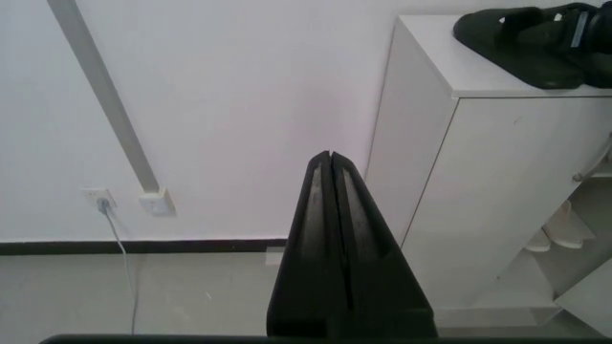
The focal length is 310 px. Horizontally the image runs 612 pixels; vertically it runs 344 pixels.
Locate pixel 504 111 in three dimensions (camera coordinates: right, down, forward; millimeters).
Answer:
(263, -86, 402)

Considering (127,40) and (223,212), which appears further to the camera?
(223,212)

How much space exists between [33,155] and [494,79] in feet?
3.471

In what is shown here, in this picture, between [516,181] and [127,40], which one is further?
[127,40]

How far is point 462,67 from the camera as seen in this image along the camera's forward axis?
432mm

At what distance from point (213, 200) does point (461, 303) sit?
2.567 feet

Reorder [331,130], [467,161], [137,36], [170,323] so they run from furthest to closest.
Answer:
[170,323] → [331,130] → [137,36] → [467,161]

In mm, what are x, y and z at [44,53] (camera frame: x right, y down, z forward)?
(-536, -258, 643)

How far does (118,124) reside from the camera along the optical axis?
746 mm

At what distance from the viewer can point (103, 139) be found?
793 mm

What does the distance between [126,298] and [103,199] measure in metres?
0.352

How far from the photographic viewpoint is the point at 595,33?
0.417 meters

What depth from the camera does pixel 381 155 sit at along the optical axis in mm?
744

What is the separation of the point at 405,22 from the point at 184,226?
0.888m

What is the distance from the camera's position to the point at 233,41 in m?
0.640

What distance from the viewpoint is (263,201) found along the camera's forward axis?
3.205ft

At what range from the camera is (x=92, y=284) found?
106.2 centimetres

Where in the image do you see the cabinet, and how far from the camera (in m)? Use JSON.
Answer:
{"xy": [497, 191], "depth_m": 0.516}
